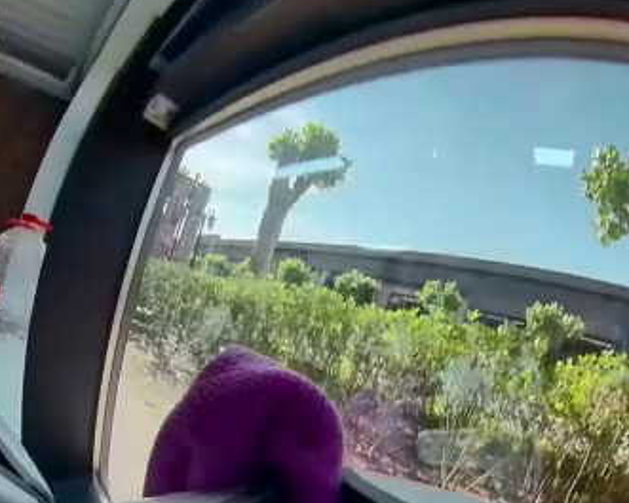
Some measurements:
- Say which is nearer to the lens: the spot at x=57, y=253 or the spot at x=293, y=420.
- the spot at x=293, y=420
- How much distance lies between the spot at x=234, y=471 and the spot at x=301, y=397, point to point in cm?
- 3.5 cm
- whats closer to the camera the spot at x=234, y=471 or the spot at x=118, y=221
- the spot at x=234, y=471
